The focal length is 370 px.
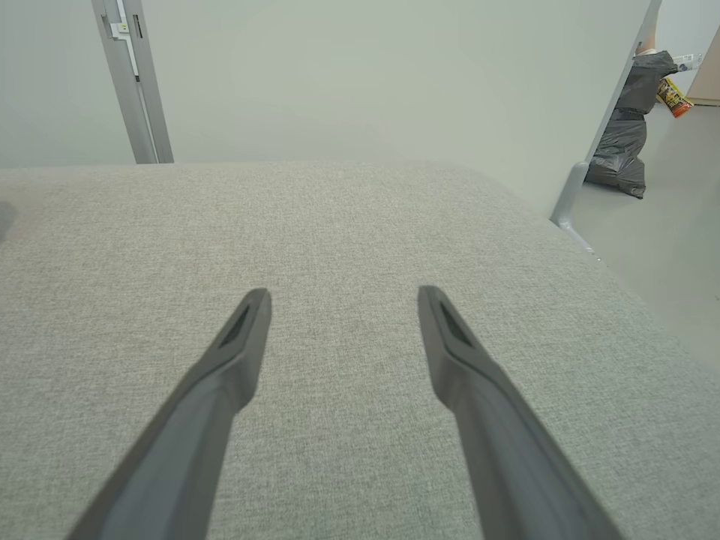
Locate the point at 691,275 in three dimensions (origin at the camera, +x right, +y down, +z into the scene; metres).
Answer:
(0.939, 0.016, 1.095)

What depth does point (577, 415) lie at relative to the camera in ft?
0.708

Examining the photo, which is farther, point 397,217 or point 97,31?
point 97,31

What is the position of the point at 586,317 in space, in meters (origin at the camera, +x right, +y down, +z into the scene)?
(0.163, 0.035, 0.279)

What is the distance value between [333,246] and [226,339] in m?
0.220

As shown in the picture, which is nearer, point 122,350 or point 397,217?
point 122,350

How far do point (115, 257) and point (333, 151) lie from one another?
60.3 centimetres

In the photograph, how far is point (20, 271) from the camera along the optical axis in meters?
0.238

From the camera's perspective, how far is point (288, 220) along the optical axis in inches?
12.89

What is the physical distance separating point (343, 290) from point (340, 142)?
1.966 ft

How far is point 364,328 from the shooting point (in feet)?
0.782

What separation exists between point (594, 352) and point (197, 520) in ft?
0.870

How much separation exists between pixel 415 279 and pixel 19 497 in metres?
0.253

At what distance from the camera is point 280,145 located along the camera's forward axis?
764 millimetres

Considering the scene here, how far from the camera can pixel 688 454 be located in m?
0.209

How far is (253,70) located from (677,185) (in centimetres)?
181.8

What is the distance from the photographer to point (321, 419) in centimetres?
19.0

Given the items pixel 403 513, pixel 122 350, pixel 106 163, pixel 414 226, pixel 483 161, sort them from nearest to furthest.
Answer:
pixel 403 513, pixel 122 350, pixel 414 226, pixel 106 163, pixel 483 161

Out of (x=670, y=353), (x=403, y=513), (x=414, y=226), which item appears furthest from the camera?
(x=414, y=226)

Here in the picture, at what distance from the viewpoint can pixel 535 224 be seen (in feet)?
1.288

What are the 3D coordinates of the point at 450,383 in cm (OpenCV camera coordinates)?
(2.0, 2.5, 8.2)

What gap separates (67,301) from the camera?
0.222 m

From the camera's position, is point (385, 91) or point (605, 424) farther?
point (385, 91)
